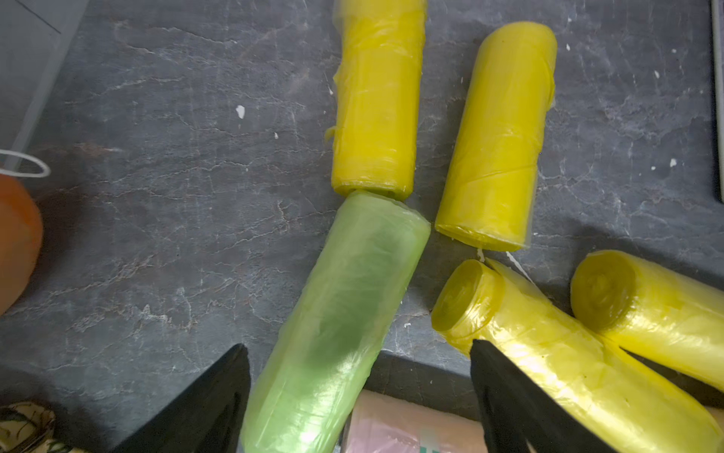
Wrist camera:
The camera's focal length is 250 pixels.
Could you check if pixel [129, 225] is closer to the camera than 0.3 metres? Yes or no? Yes.
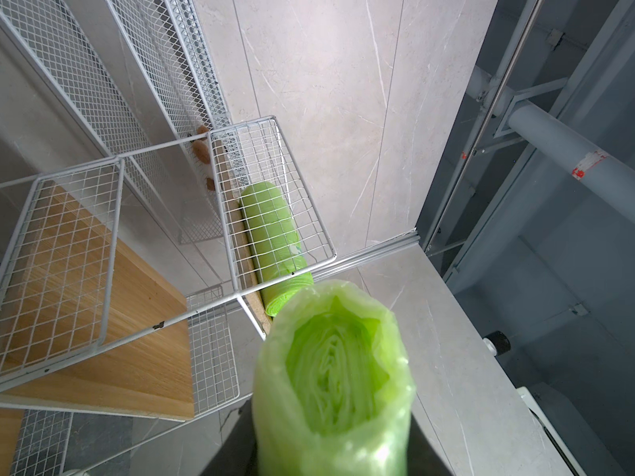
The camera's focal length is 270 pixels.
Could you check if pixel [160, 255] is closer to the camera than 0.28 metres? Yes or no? No.
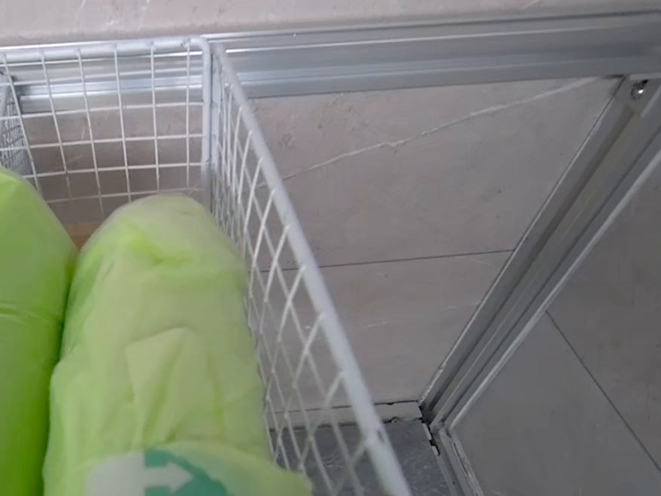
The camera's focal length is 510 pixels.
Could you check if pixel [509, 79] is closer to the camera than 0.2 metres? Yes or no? No.
